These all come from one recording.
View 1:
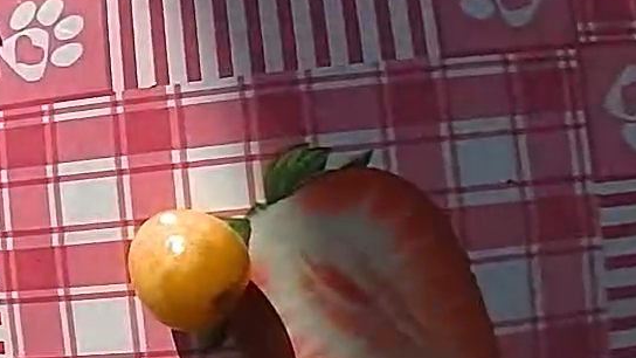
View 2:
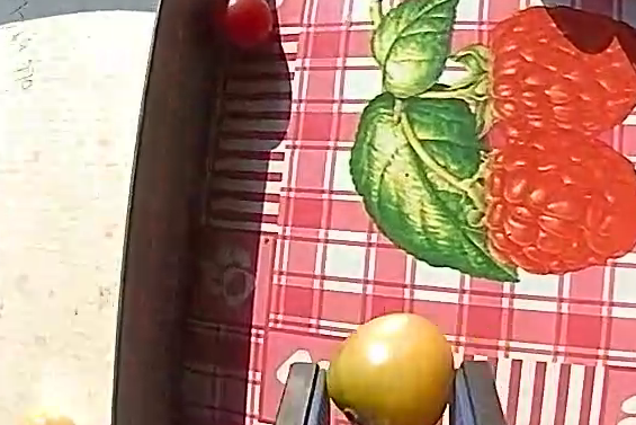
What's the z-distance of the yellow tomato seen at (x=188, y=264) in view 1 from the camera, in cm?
12.2 cm
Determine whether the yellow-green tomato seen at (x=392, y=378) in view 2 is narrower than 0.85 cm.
no
